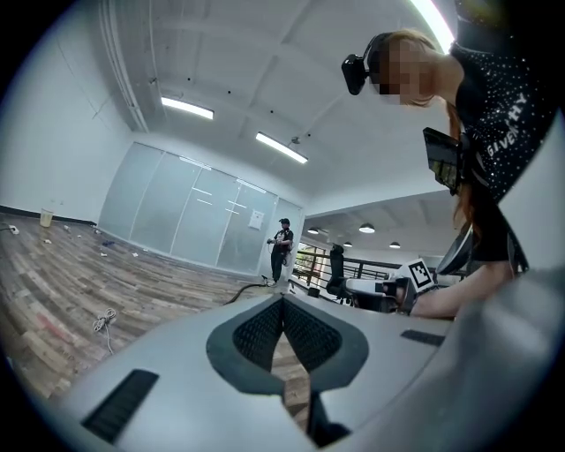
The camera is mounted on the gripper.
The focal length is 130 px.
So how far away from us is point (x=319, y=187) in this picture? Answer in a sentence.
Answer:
In this image, the depth of point (x=319, y=187) is roughly 14.1 feet.
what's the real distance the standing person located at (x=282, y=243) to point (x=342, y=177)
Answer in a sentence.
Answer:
A string stretched from the standing person located at (x=282, y=243) to point (x=342, y=177) would measure 8.1 feet.
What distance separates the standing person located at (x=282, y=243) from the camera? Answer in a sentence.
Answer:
From the lens, the standing person located at (x=282, y=243) is about 10.4 feet away.
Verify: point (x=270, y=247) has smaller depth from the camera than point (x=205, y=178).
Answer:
No.
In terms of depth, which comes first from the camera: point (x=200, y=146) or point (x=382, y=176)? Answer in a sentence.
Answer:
Between point (x=200, y=146) and point (x=382, y=176), the one that comes first in depth is point (x=382, y=176).
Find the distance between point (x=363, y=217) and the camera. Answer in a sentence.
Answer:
The photo places point (x=363, y=217) at a depth of 18.7 feet.
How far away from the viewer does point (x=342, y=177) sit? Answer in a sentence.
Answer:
The distance from the camera to point (x=342, y=177) is 11.4 feet.
